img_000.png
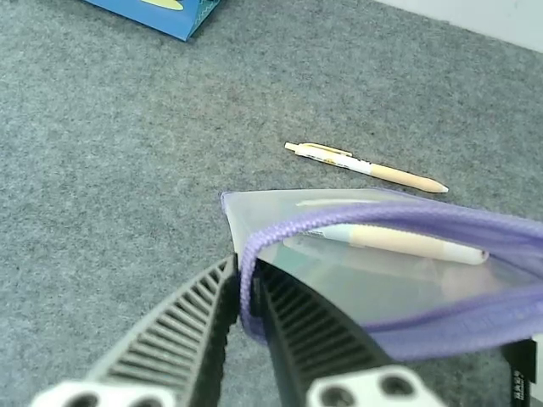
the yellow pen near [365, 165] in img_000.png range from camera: 330mm.
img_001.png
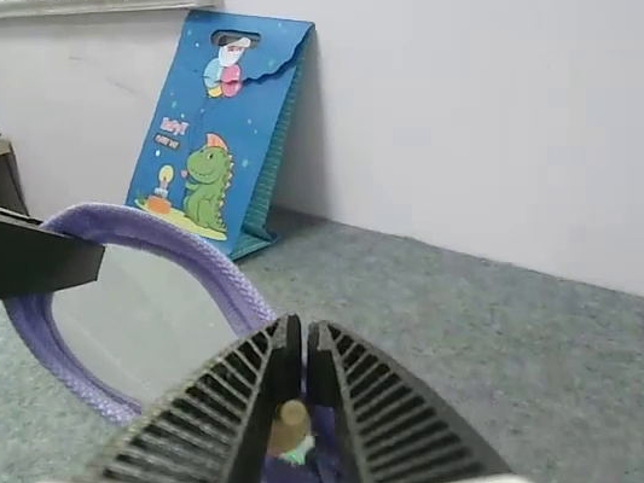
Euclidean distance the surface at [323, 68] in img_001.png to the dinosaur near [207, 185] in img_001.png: 176mm.
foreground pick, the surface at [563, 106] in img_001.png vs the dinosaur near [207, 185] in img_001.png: The surface at [563, 106] in img_001.png.
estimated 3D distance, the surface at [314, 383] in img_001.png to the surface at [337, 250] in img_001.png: 456mm.
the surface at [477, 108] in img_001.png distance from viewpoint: 482mm.
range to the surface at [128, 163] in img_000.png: 323mm.
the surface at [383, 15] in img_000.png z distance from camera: 417mm.
